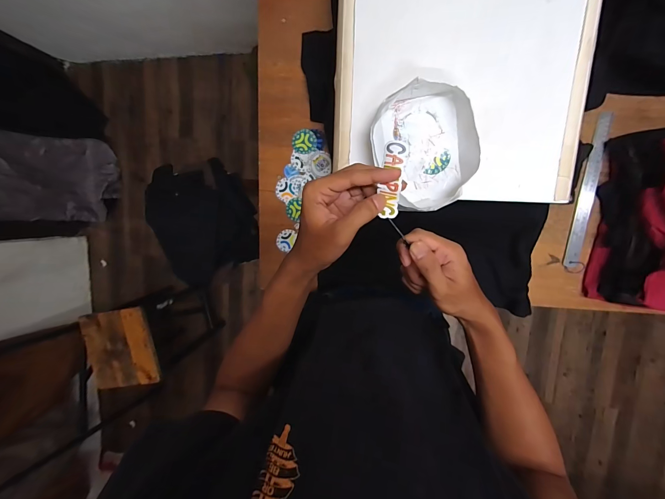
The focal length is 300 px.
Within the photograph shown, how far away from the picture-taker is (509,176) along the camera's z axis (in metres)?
0.505

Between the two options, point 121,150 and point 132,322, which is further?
point 121,150

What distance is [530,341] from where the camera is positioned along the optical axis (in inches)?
58.36

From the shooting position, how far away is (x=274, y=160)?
71.4cm

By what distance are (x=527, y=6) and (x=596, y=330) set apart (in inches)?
62.05

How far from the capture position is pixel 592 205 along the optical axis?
2.101ft

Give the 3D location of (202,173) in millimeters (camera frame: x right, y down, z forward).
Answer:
(-413, -242, 937)

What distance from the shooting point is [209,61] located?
1.483 meters

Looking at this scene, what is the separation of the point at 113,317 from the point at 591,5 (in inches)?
59.19

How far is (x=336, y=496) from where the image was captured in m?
0.321

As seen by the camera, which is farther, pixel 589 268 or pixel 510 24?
pixel 589 268

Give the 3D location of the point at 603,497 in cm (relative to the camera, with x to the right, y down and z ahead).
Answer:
(138.6, 126.9, 151.4)

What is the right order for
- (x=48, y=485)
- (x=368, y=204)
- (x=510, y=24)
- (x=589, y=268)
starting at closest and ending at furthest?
(x=368, y=204), (x=510, y=24), (x=589, y=268), (x=48, y=485)

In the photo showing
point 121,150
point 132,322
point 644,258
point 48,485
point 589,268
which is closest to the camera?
point 644,258

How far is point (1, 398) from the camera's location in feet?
3.904

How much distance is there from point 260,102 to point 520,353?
5.344 ft

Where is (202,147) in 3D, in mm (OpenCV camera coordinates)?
(-682, -534, 1549)

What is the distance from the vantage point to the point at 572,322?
143.2 centimetres

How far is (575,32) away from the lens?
454mm

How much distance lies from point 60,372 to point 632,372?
8.947 ft

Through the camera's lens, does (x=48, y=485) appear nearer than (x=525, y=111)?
No

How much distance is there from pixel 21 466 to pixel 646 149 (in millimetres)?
2132

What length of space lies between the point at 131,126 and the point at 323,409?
190.9cm
